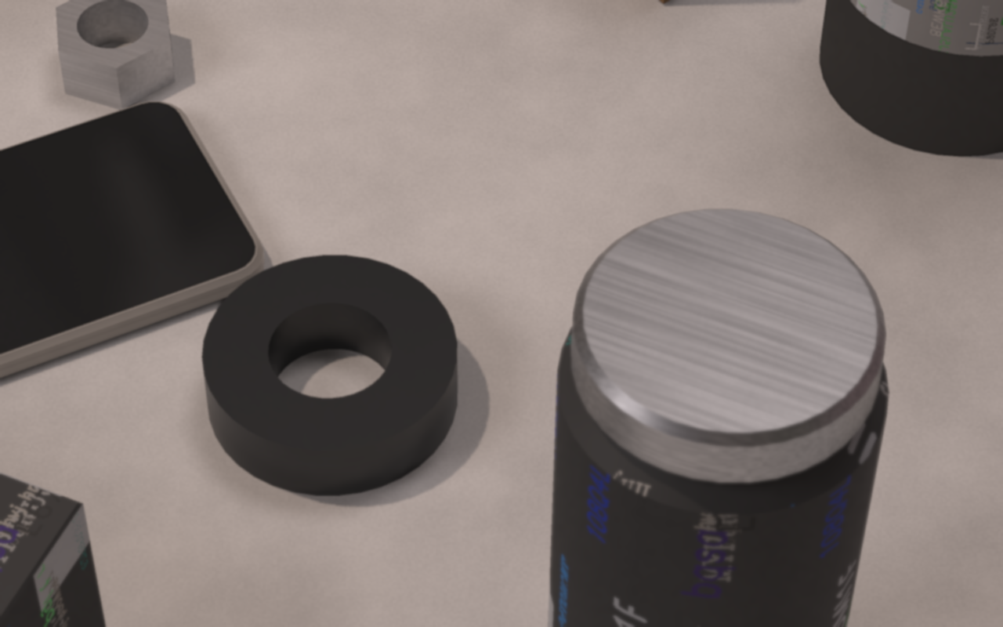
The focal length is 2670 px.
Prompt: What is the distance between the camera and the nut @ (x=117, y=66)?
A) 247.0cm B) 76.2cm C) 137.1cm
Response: B)

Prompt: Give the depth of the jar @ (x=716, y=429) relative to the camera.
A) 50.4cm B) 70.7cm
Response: A)

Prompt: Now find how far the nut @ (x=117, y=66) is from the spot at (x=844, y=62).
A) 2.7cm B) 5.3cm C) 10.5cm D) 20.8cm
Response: D)

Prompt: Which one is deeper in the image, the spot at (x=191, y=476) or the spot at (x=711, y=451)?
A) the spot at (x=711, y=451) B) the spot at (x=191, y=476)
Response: B)

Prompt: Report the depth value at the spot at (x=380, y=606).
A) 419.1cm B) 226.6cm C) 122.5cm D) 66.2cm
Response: D)

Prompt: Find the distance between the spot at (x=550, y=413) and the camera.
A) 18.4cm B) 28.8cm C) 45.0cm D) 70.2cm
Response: D)

